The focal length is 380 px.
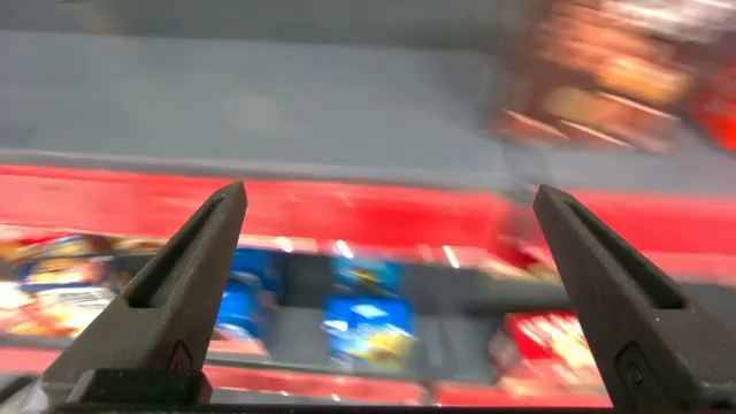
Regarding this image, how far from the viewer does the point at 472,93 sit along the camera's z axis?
24.7 centimetres

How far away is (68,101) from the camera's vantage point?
0.799ft

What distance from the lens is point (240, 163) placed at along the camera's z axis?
206 millimetres

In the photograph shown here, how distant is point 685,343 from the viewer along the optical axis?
0.068 metres

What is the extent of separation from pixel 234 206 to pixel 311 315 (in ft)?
1.430

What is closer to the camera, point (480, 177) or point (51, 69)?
point (480, 177)

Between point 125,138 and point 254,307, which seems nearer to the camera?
point 125,138

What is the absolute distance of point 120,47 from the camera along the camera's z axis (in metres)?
0.282

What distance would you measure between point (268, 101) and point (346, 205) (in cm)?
9.5

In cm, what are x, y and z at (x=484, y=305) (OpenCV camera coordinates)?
(16.8, 14.1, 53.2)

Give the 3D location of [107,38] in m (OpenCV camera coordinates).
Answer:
(-0.201, -0.130, 0.289)

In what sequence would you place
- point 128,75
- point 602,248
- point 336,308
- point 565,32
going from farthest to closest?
point 336,308
point 128,75
point 565,32
point 602,248

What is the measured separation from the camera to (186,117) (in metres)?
0.232

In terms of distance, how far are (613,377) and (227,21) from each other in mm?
338

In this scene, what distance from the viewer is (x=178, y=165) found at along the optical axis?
206 mm

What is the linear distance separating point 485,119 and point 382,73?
0.265 feet

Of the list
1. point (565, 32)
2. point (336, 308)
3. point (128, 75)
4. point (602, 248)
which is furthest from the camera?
point (336, 308)

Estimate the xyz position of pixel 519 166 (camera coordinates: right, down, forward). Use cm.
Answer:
(8.4, -2.2, 20.7)

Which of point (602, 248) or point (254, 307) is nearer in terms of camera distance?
point (602, 248)

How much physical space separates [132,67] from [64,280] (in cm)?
32.6

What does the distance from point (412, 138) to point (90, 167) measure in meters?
0.183

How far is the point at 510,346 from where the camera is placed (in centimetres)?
46.5

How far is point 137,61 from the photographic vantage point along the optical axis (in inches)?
10.70
